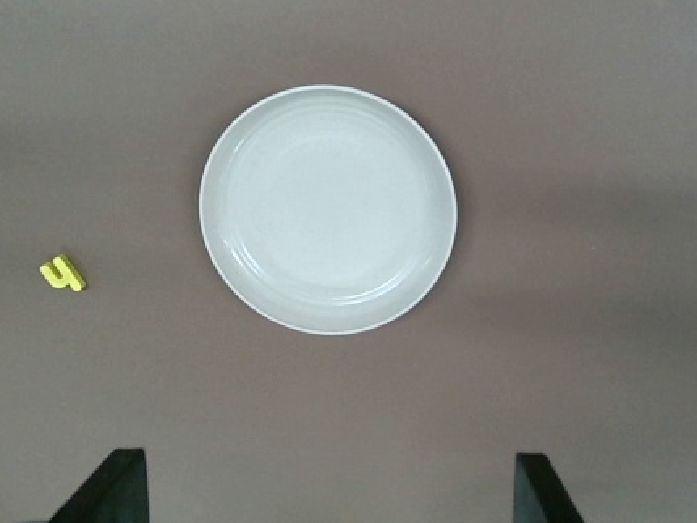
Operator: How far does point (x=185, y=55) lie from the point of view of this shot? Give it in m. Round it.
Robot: 0.48 m
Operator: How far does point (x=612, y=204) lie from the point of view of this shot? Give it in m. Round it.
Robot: 0.48 m
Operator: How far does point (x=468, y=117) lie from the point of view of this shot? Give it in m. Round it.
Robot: 0.47 m
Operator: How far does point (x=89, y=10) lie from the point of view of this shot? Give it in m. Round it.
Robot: 0.47 m
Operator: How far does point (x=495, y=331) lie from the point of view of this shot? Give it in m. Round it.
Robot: 0.53 m
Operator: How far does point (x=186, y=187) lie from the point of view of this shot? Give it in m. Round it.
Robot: 0.51 m
